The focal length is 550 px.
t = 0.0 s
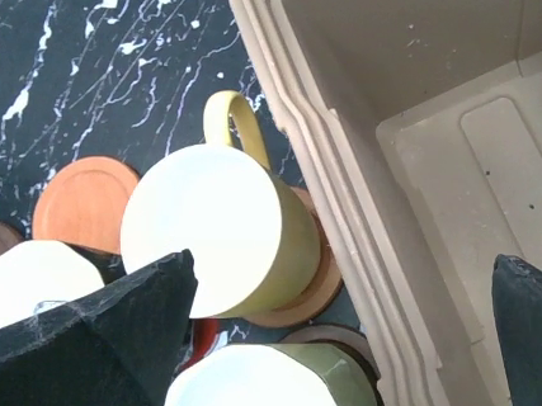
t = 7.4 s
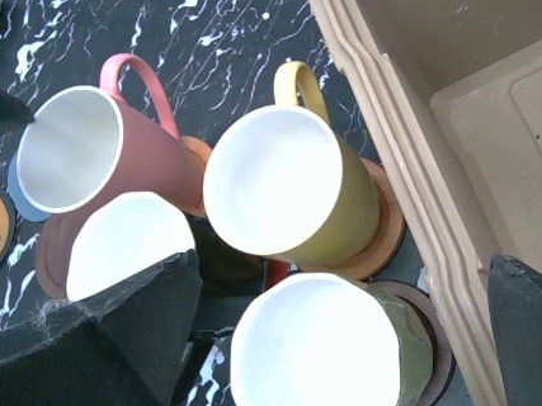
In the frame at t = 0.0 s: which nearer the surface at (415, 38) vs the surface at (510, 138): The surface at (415, 38).
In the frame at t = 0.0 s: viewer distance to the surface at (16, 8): 48.7 cm.
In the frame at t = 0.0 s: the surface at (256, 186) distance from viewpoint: 25.7 cm.
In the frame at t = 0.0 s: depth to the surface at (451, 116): 33.3 cm.
